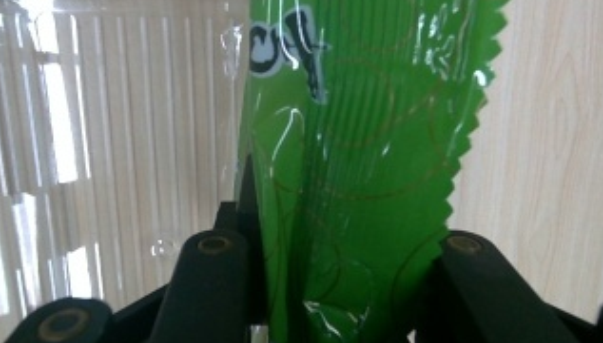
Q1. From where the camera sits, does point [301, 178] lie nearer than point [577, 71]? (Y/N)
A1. Y

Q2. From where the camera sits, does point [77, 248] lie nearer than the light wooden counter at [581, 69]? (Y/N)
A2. Y

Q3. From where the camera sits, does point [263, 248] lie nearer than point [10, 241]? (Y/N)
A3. Y

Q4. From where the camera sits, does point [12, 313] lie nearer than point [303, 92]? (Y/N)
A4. N

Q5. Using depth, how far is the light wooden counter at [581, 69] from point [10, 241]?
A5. around 32.7 centimeters

